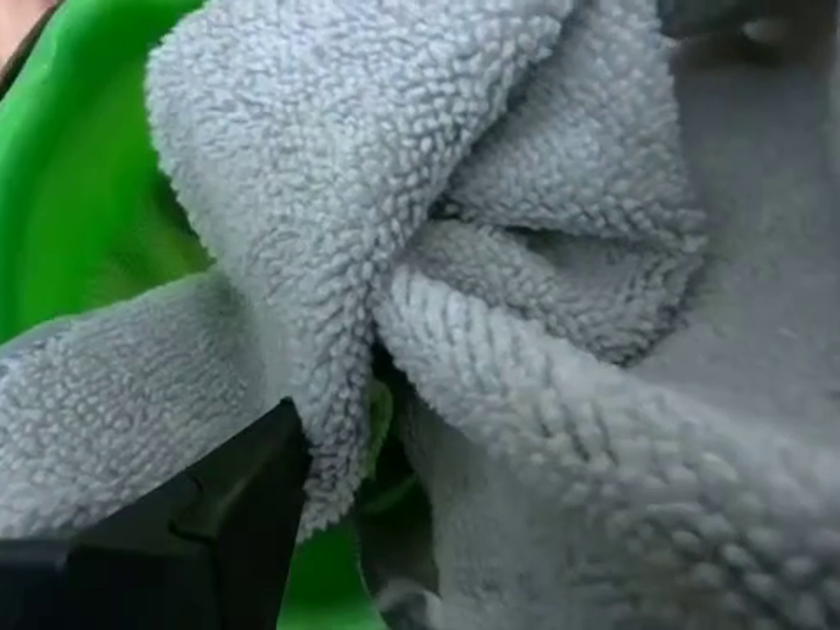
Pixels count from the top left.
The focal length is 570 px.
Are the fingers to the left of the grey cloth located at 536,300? Yes
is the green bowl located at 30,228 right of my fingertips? No
